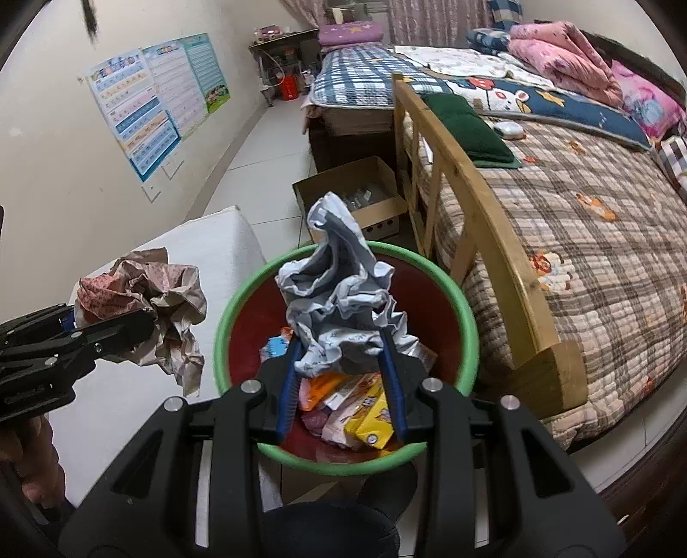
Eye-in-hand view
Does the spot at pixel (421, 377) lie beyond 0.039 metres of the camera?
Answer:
Yes
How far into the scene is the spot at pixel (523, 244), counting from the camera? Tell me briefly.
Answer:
That's 0.327 metres.
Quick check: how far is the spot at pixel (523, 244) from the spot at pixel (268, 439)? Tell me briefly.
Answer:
They're about 0.403 metres apart.
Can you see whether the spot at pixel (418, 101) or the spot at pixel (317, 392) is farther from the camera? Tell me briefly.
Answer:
the spot at pixel (418, 101)
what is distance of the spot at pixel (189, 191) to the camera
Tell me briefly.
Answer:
It's 1.154 metres away.
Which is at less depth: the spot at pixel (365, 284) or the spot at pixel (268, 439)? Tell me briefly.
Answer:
the spot at pixel (268, 439)
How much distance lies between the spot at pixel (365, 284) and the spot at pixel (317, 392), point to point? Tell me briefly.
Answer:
Best guess: 0.215 metres.
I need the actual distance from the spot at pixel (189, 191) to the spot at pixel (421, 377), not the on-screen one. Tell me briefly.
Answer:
About 1.412 metres.
